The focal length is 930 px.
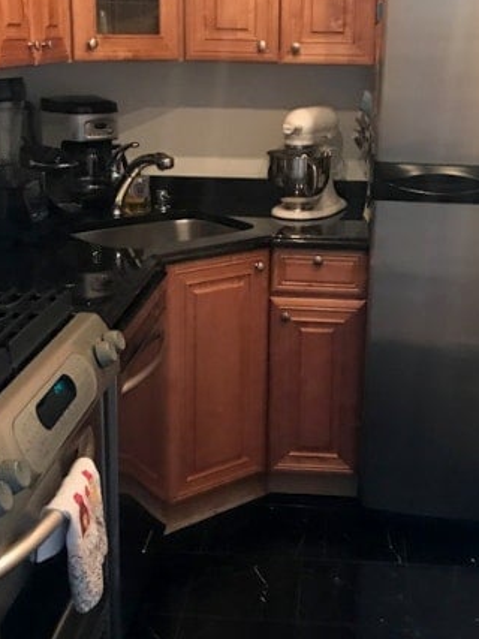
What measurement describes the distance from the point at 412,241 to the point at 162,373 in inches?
31.8

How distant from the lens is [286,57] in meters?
2.91

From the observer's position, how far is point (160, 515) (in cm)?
268

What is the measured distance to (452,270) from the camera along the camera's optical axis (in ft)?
8.75

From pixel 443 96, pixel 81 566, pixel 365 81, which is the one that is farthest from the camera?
pixel 365 81

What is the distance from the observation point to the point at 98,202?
3090mm

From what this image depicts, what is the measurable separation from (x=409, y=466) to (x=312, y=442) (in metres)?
0.34

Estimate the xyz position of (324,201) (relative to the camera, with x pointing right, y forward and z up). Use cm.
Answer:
(28, 306, 39)

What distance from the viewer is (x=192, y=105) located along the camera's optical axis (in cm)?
328

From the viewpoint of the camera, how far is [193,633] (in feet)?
7.93

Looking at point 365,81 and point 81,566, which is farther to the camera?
point 365,81

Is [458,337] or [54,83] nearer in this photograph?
[458,337]

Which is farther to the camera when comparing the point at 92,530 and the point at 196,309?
the point at 196,309

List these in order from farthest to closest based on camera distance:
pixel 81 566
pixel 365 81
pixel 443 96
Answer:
pixel 365 81
pixel 443 96
pixel 81 566

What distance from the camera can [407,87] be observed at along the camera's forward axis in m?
2.56

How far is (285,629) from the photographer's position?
2438mm

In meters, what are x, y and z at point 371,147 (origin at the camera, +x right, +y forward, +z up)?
(0.39, 2.72, 0.51)

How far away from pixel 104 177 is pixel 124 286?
3.03 ft

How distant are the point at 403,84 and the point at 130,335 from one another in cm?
105

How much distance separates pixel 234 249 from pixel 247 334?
11.5 inches

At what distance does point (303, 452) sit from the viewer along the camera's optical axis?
9.94 feet

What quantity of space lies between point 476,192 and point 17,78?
4.87 ft

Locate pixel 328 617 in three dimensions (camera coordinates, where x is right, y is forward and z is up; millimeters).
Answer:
(237, 2487, -786)
